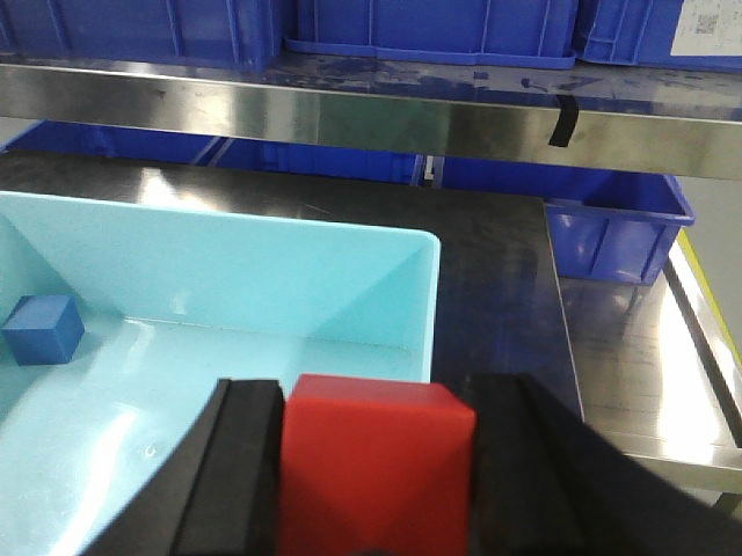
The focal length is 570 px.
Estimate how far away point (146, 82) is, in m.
0.586
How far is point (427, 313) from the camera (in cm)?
31.7
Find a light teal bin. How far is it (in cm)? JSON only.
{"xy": [191, 298], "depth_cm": 42.7}
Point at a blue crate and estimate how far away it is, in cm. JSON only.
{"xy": [526, 34], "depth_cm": 68.4}
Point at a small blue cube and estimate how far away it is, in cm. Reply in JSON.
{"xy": [42, 330], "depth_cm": 38.5}
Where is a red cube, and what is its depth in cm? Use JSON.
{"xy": [377, 451], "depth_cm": 9.4}
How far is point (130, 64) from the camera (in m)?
0.623
